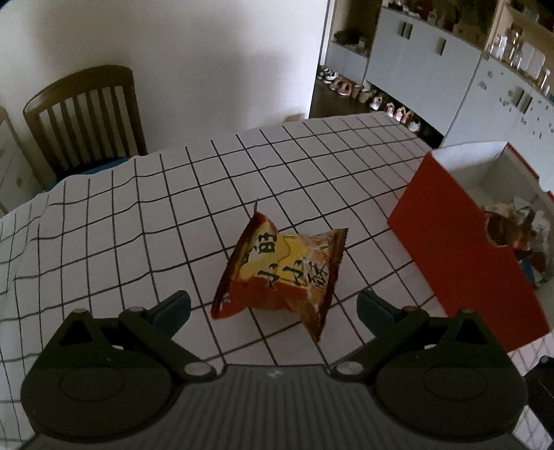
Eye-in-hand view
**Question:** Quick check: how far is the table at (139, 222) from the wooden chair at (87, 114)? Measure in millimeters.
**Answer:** 750

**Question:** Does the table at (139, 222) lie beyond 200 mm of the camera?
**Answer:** yes

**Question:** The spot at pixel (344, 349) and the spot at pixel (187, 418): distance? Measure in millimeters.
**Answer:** 195

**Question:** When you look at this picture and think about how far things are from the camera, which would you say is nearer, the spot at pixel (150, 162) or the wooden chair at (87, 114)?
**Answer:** spot at pixel (150, 162)

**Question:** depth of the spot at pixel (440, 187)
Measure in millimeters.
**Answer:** 207

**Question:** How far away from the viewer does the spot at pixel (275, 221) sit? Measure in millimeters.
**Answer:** 282

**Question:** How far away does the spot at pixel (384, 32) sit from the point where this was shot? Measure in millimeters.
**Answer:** 1604

